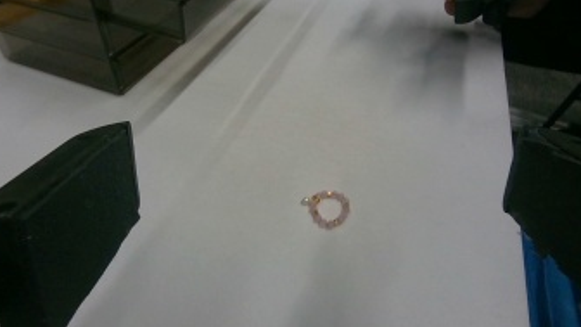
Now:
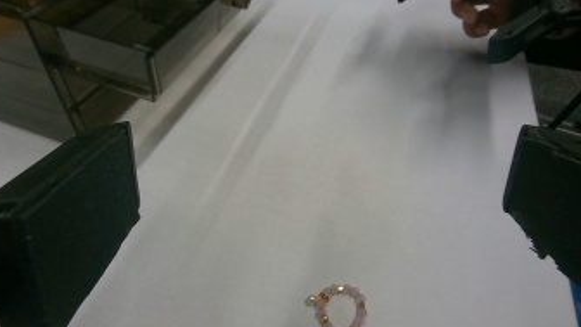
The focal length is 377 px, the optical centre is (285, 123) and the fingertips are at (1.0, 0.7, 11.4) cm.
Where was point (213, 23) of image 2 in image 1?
out of view
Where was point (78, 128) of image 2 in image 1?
[118, 77]
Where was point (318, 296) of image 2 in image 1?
[312, 198]
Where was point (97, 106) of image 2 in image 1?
[132, 60]
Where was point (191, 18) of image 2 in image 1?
out of view
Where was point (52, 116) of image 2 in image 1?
[97, 64]
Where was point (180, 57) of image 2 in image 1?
[204, 16]
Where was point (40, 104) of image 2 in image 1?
[87, 53]
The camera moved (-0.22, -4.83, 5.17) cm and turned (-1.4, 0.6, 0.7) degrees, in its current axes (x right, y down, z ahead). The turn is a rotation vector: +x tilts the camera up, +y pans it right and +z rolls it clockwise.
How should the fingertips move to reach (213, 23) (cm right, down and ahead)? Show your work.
Match in image 1: out of view, so can't triangulate
Estimated depth ≈ 24.9 cm
Right of the camera = (x − centre x) × depth / focal length = (213 − 285) × 24.9 / 377 = -4.8 cm
Down from the camera = (y − centre y) × depth / focal length = (23 − 123) × 24.9 / 377 = -6.6 cm
From the fingertips = (right, down, depth) − fingertips = (-4.8, -6.6, 24.9) − (1.0, 0.7, 11.4) = (-5.8, -7.3, 13.5) cm
Between the fingers? no
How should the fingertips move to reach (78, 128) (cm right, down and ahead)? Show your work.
Match in image 1: (118, 77)
Lens distortion: small
Without the rotation = (118, 77) rotated by (1.4, -0.6, -0.7) degrees = (112, 69)
Shift in y = 69 − 128 = -59 px
Pixels from centre = 69 − 123 = -54 px
Depth = (focal length × move down − pixels from centre × move ahead) / shift = (377 × (-4.83) − (-54) × 5.17) / (-59) = (-1820.91 − (-279.18)) / (-59) = -1541.73 / (-59) = 26.1 cm
Right of the camera = (x − centre x) × depth / focal length = (78 − 285) × 26.1 / 377 = -14.3 cm
Down from the camera = (y − centre y) × depth / focal length = (128 − 123) × 26.1 / 377 = 0.3 cm
From the fingertips = (right, down, depth) − fingertips = (-14.3, 0.3, 26.1) − (1.0, 0.7, 11.4) = (-15.3, -0.4, 14.7) cm
Between the fingers? no
